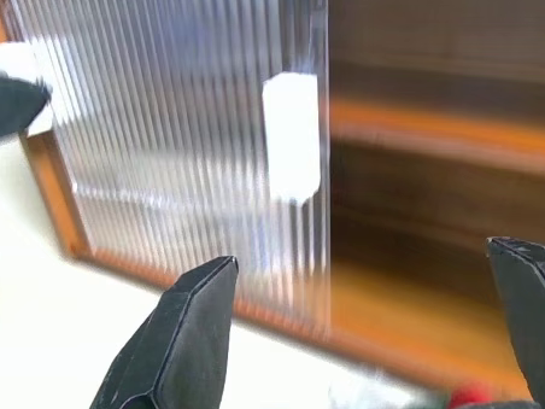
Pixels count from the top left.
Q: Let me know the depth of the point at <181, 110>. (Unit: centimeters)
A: Depth: 42.6cm.
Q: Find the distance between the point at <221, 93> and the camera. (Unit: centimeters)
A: Roughly 39.6cm.
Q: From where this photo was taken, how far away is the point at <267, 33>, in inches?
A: Roughly 14.0in.
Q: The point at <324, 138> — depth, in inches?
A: I'd estimate 15.1in.
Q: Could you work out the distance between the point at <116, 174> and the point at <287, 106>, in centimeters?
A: Straight line: 22.8cm.
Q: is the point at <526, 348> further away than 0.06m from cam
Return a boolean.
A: True
